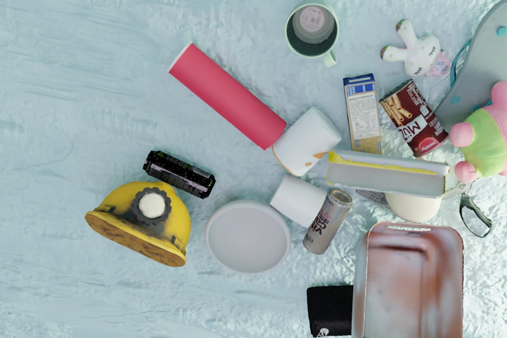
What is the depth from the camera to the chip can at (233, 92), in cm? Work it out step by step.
Edge pixels: (178, 55), (278, 139)
Physical span parallel to the image plane: about 23.2 cm
Span in the image = sqrt((278 - 178)^2 + (139 - 55)^2) = 131 px
Focal length: about 510 px
Distance = focal length * physical span / span in the image = 510 * 23.2 / 131 = 90.3 cm
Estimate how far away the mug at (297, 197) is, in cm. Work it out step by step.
Edge pixels: (276, 188), (319, 211)
Physical span parallel to the image plane: about 9.5 cm
Span in the image = sqrt((319 - 276)^2 + (211 - 188)^2) = 49 px
Distance = focal length * physical span / span in the image = 510 * 9.5 / 49 = 98.9 cm
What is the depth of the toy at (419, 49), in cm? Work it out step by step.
Edge pixels: (395, 29), (451, 63)
Physical span parallel to the image plane: about 11.1 cm
Span in the image = sqrt((451 - 395)^2 + (63 - 29)^2) = 66 px
Distance = focal length * physical span / span in the image = 510 * 11.1 / 66 = 85.8 cm
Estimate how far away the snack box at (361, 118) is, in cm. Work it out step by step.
Edge pixels: (358, 76), (367, 153)
Physical span parallel to the image plane: about 14.3 cm
Span in the image = sqrt((367 - 358)^2 + (153 - 76)^2) = 78 px
Distance = focal length * physical span / span in the image = 510 * 14.3 / 78 = 93.5 cm
